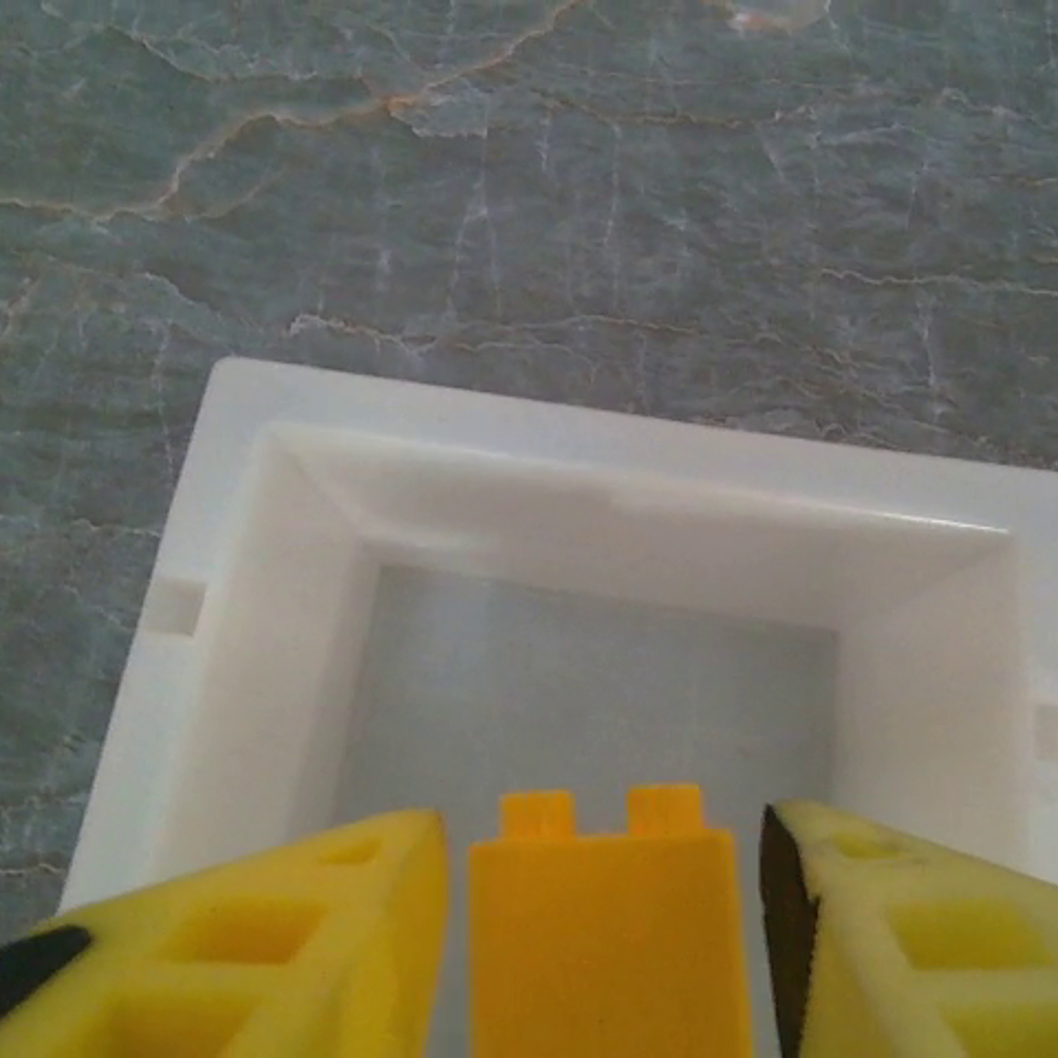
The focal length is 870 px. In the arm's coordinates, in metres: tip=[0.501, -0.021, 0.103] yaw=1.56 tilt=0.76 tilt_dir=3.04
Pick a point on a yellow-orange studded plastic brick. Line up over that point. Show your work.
Yellow-orange studded plastic brick: at (605, 935)
Spot straight below the gripper: (590, 849)
Error right in the image ~ 0.002 m
Error up in the image ~ -0.009 m
Image right, in the arm's axes = (cos(yaw), sin(yaw)) = (cos(1.56), sin(1.56)) = (0.011, 1.000)
Image up, in the arm's axes = (-sin(yaw), cos(yaw)) = (-1.000, 0.011)
Move = error right * image right + error up * image up = 0.002 * (0.011, 1.000) + (-0.009) * (-1.000, 0.011) = (0.009, 0.002) m
Target = tip + move = (0.501, -0.021) + (0.009, 0.002) = (0.510, -0.019) m
Distance to move = sqrt(0.009**2 + 0.002**2) = 0.009 m
Lined up to begin with (within 0.02 m)? 0.009 < 0.02, so yes
